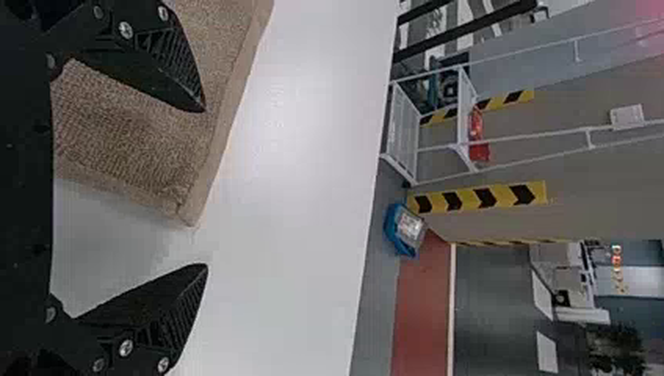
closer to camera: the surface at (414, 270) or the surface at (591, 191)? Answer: The surface at (591, 191) is nearer the lens.
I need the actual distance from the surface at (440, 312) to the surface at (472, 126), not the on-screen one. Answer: They're about 1.47 m apart.
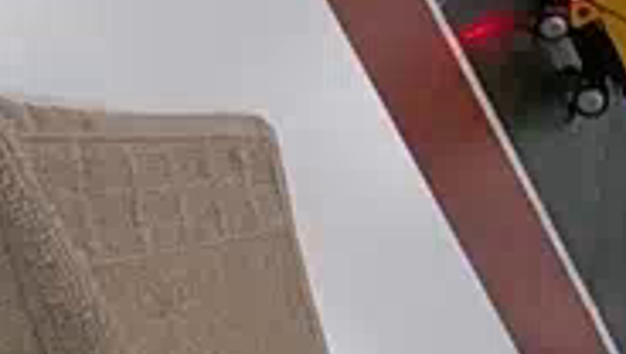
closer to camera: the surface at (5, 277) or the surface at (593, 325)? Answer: The surface at (5, 277) is nearer the lens.
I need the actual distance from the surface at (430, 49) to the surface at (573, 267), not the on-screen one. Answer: They're about 1.38 m apart.
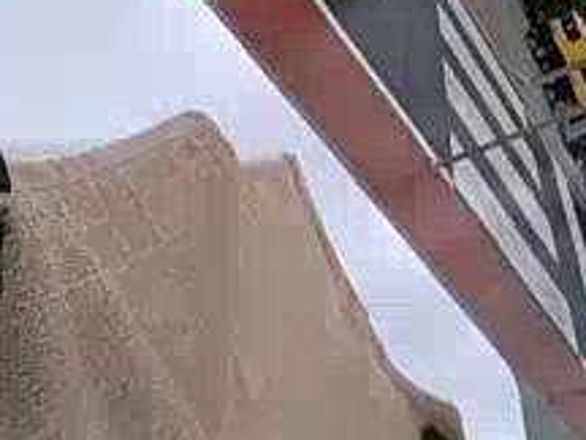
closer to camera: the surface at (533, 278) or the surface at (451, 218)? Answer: The surface at (451, 218) is nearer the lens.
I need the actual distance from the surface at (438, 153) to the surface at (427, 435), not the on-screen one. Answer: They're about 3.63 m apart.
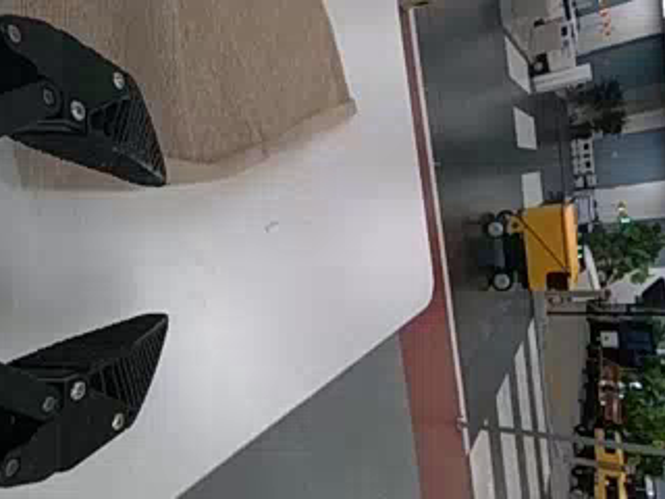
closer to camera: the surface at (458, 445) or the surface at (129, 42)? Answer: The surface at (129, 42) is nearer the lens.
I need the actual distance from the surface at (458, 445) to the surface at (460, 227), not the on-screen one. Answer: They're about 1.69 m apart.
